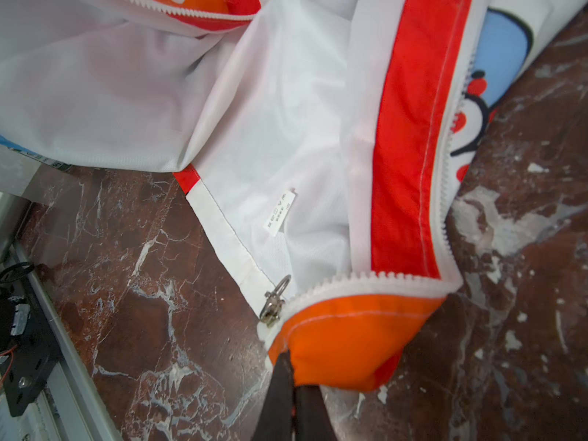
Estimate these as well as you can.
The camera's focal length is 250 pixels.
- the point at (410, 173) depth estimate: 136 mm.
- Distance (the point at (100, 378), the point at (409, 79)): 334 mm.
- nearer to lens (the point at (492, 93) / the point at (355, 14)): The point at (492, 93).
